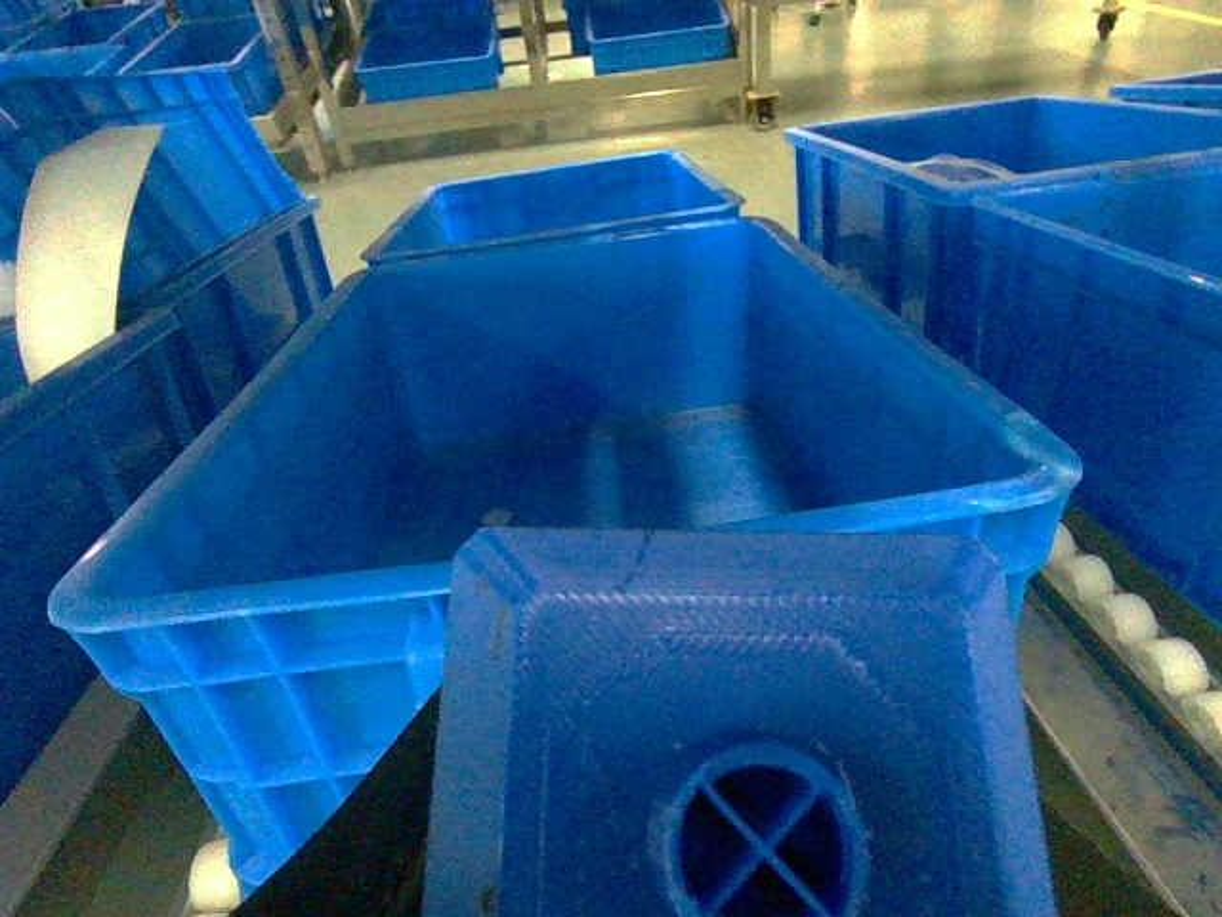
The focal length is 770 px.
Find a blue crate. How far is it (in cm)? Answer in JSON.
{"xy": [646, 190], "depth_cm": 99.3}
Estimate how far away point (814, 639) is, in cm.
5.9
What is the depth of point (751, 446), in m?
0.599
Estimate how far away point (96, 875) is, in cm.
34.8
